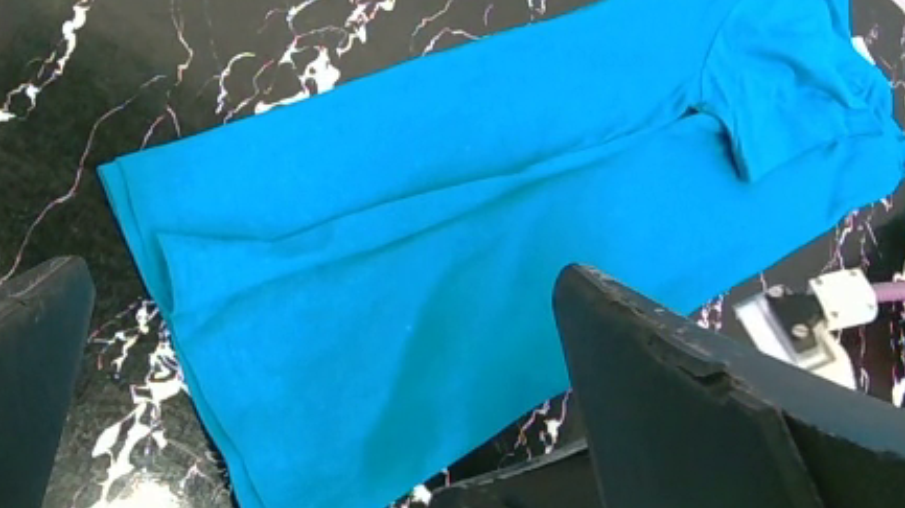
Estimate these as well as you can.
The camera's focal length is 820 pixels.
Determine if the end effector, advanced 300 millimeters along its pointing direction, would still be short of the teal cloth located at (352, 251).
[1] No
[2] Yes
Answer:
1
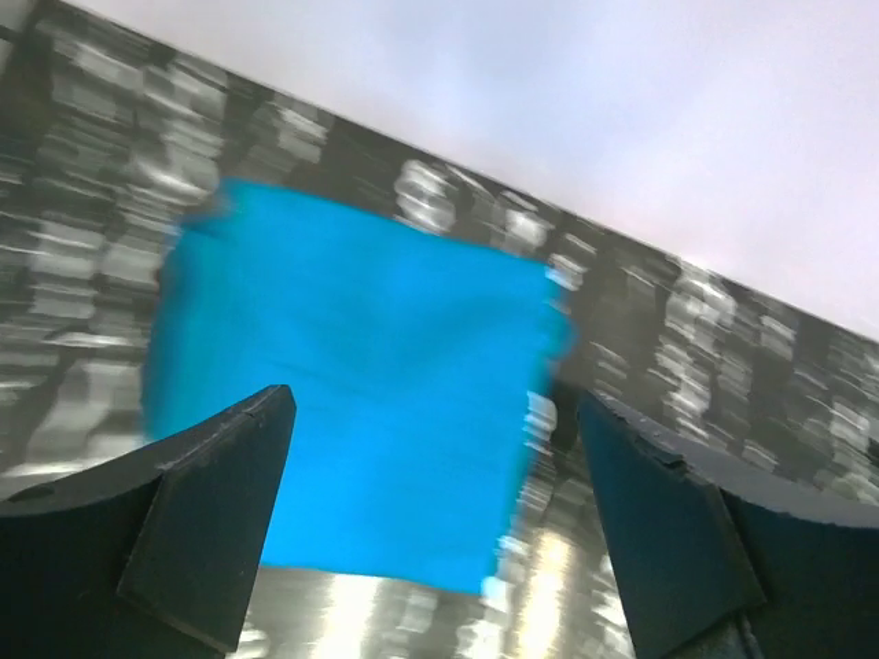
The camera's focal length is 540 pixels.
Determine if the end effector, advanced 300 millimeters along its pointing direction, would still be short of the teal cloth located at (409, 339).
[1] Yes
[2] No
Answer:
2
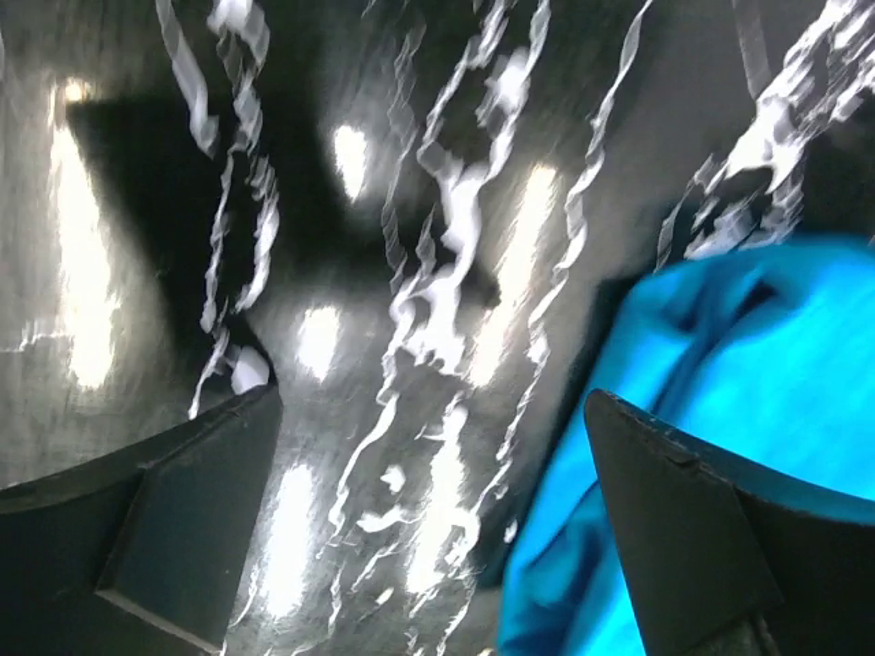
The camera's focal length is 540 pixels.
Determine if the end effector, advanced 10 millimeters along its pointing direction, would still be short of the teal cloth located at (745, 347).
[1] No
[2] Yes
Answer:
2
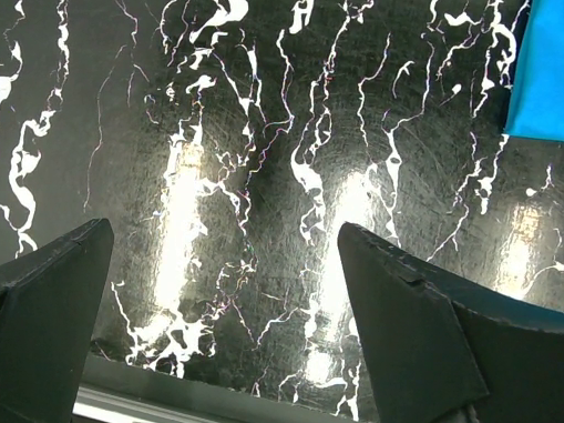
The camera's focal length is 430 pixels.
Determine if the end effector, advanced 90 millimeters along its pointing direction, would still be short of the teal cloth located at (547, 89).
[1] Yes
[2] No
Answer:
1
